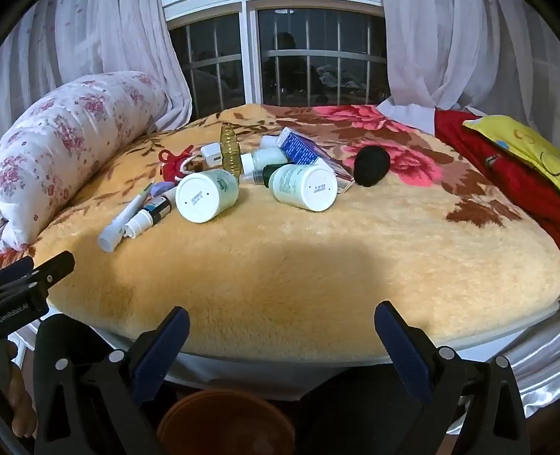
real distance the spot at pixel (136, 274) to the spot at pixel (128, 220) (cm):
7.8
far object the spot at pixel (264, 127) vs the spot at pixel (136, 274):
spot at pixel (264, 127)
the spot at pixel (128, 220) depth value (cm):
21.3
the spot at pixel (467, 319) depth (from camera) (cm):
11.7
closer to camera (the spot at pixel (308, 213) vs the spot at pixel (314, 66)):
spot at pixel (308, 213)
